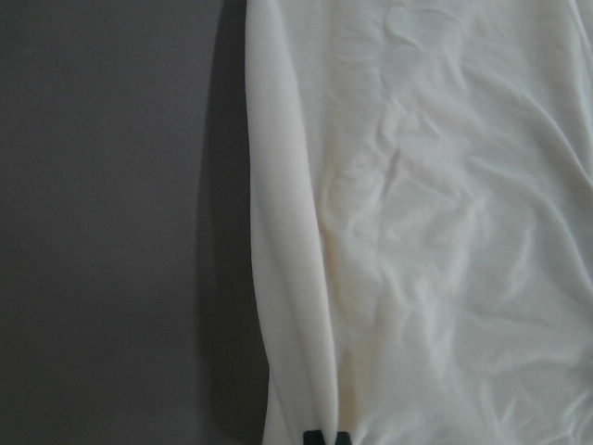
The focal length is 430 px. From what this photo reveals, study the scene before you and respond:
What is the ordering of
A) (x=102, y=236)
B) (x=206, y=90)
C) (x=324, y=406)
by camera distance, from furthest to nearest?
(x=206, y=90), (x=102, y=236), (x=324, y=406)

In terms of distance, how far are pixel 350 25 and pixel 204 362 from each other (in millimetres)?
177

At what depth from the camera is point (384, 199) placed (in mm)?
214

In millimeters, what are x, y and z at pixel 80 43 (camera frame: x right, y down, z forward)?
(-91, -76, 179)

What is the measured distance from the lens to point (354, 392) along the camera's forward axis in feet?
0.663

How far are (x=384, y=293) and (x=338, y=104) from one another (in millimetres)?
96

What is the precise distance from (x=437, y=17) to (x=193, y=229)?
175mm

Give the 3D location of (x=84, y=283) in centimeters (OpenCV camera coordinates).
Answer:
(-8.4, 2.3, 17.0)

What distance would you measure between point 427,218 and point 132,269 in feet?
0.473

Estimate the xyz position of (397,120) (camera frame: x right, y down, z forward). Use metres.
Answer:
(0.052, -0.054, 0.222)

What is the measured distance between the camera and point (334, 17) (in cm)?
21.7

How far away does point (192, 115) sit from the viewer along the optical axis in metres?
0.192

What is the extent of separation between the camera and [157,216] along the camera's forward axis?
182mm

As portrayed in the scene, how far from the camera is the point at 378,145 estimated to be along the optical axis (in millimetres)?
217

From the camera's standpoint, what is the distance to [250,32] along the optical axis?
0.656 feet

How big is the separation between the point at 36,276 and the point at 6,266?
0.011 metres

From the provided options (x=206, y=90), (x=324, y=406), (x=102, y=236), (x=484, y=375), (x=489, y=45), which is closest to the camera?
(x=324, y=406)

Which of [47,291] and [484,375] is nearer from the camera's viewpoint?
[47,291]

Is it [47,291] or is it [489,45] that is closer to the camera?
[47,291]

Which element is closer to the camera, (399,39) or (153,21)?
(153,21)

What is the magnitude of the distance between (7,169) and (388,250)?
167mm

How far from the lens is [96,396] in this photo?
0.548 ft

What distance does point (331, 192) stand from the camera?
0.675ft
